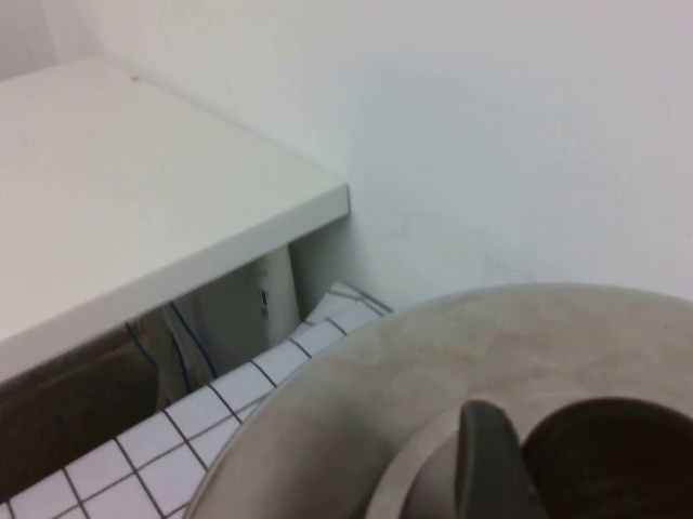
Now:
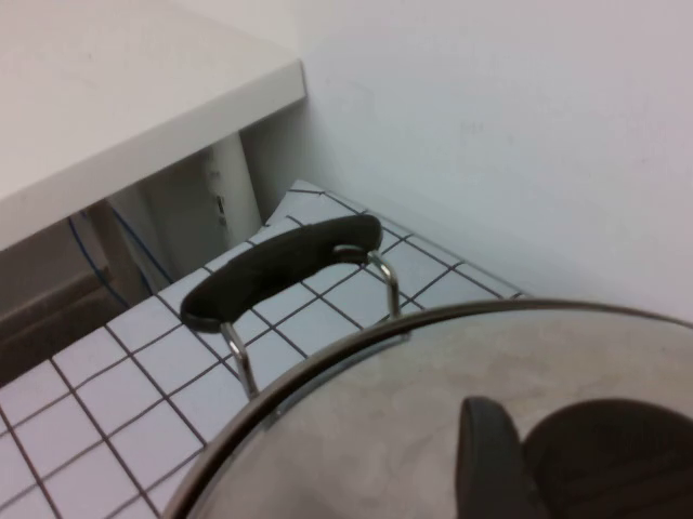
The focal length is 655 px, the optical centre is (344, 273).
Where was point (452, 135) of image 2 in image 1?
[478, 268]
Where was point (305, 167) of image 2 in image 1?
[343, 269]
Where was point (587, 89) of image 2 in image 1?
[595, 252]
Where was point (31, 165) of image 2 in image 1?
[114, 268]
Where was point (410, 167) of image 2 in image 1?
[439, 287]
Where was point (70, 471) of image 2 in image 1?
out of view
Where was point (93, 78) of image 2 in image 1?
[166, 185]
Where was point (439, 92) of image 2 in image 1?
[468, 232]
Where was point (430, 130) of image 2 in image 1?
[459, 260]
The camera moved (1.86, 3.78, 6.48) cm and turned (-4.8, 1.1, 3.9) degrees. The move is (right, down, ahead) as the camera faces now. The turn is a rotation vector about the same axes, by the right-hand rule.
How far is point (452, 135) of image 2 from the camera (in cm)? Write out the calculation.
In image 1: (478, 268)
Lens distortion: small
Without the rotation = (478, 268) rotated by (4.8, -1.1, -3.9) degrees = (463, 204)
Parallax in y = 204 - 135 = 69 px
Pixels from centre = 204 - 273 = -69 px
Depth = (focal length * move down - pixels from centre * move ahead) / parallax = (655 * 3.78 - (-69) * 6.48) / 69 = (2475.9 - (-447.12)) / 69 = 2923.02 / 69 = 42.4 cm
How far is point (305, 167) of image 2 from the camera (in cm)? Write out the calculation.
In image 1: (343, 269)
Lens distortion: small
Without the rotation = (343, 269) rotated by (4.8, -1.1, -3.9) degrees = (328, 215)
Parallax in y = 215 - 167 = 48 px
Pixels from centre = 215 - 273 = -58 px
Depth = (focal length * move down - pixels from centre * move ahead) / parallax = (655 * 3.78 - (-58) * 6.48) / 48 = (2475.9 - (-375.84)) / 48 = 2851.74 / 48 = 59.4 cm
